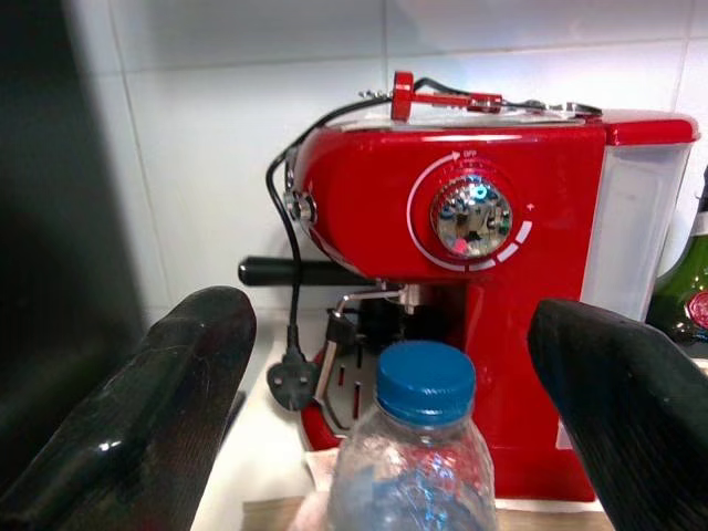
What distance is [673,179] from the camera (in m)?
0.25

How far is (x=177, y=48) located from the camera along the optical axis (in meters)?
0.46

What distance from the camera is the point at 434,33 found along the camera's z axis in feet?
1.42

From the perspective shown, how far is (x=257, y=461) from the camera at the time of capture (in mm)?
381

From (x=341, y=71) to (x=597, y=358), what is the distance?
0.43m

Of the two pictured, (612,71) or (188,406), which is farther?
(612,71)

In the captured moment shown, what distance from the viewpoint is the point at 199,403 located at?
71 millimetres

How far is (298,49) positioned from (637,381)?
0.46 meters

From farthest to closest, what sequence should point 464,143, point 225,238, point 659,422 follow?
point 225,238, point 464,143, point 659,422

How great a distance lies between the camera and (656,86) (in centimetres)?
43.2

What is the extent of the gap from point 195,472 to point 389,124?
258 mm

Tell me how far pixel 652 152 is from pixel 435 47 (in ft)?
0.85

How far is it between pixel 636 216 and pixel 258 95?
36.7 centimetres

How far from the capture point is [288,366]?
38.2cm

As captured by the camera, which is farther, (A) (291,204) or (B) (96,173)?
(B) (96,173)

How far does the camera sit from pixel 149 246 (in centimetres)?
51.9

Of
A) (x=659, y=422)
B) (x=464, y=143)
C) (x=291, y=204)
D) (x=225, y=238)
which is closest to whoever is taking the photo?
(x=659, y=422)

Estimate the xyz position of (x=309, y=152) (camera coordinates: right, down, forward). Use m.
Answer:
(-0.031, -0.077, 0.300)

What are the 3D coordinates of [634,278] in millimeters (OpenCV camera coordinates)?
(170, 7, 274)

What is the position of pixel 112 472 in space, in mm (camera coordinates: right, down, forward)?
(-29, 25, 54)

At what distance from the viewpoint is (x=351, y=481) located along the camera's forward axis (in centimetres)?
15.1

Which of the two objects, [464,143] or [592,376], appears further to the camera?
[464,143]

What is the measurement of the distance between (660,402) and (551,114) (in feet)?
0.90
